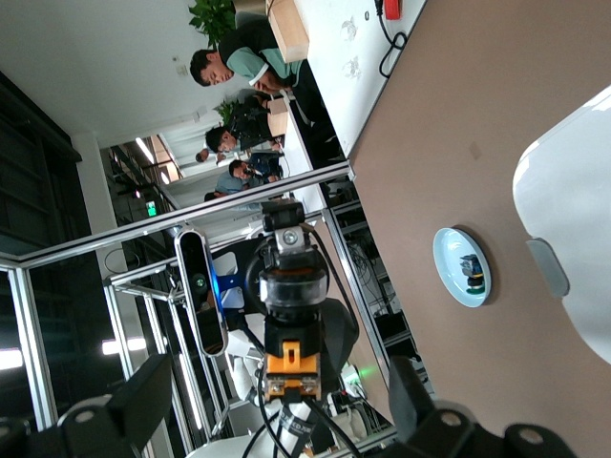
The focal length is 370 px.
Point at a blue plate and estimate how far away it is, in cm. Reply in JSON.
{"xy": [452, 243], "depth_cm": 84.1}
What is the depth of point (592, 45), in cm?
43.2
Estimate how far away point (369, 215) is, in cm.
136.0
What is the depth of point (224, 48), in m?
2.40
